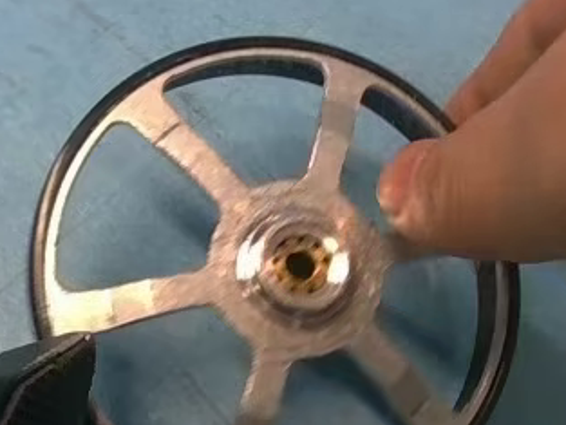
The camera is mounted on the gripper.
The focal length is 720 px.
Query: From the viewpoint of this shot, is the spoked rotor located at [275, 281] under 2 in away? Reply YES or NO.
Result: NO
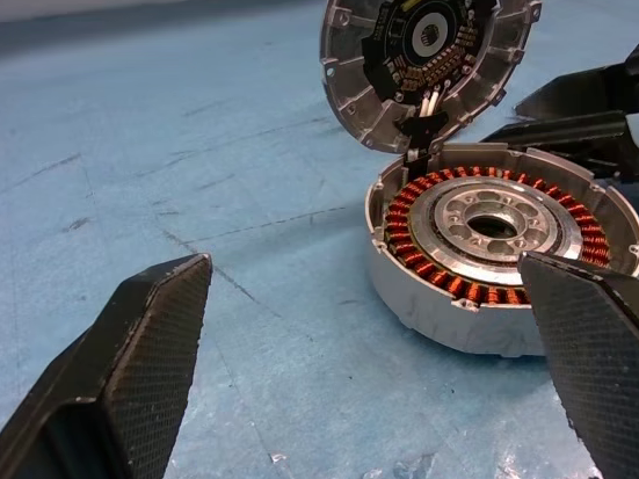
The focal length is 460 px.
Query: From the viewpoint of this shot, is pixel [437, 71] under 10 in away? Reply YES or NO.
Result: YES
